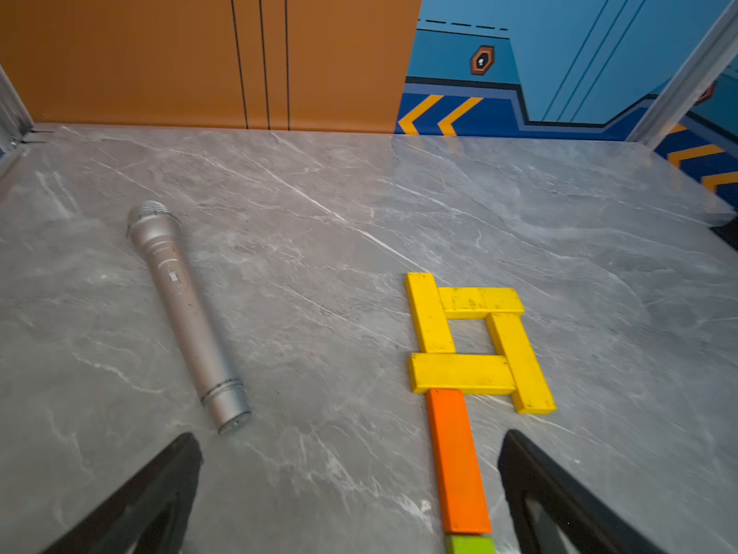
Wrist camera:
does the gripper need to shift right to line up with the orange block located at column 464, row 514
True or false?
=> True.
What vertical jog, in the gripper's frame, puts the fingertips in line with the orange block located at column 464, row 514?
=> 14.7 centimeters down.
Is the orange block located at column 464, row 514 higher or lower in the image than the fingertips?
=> Lower.
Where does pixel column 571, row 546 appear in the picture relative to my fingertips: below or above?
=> Below.
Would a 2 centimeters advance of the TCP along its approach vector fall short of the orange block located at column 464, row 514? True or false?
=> True.
